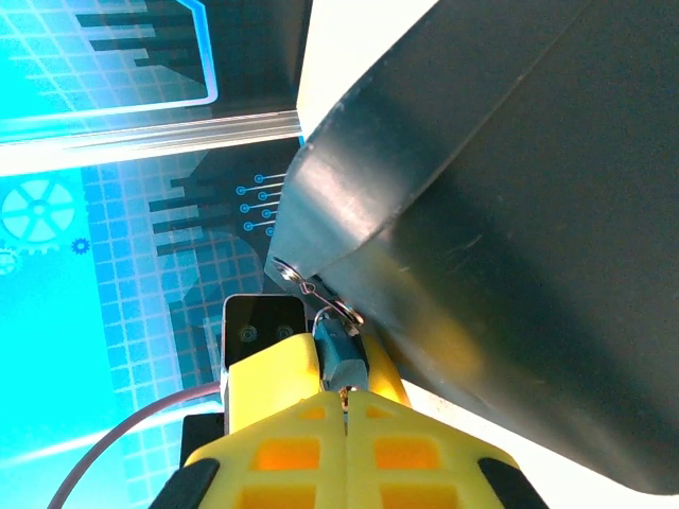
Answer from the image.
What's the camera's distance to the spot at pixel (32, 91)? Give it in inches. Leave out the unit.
24.3
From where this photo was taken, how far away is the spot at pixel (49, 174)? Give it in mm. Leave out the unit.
749
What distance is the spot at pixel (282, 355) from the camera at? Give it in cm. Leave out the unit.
12.2
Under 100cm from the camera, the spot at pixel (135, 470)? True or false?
true
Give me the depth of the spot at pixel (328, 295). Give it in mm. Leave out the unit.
120
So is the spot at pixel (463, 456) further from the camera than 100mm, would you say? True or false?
false
